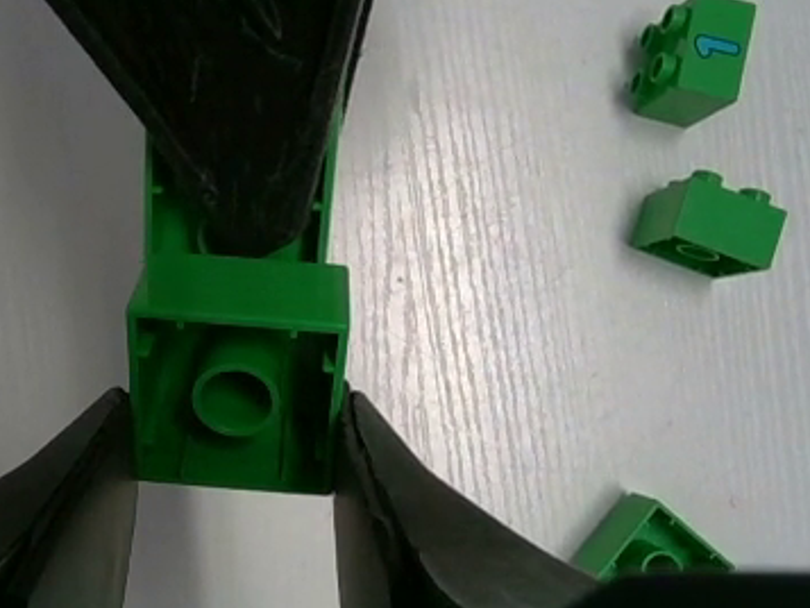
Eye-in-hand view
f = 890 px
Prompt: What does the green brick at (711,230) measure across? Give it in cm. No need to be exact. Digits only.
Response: 4

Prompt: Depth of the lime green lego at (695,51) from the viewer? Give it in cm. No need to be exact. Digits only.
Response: 27

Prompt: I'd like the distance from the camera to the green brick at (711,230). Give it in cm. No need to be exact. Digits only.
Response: 27

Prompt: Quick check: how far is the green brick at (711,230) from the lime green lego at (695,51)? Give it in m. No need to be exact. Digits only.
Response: 0.06

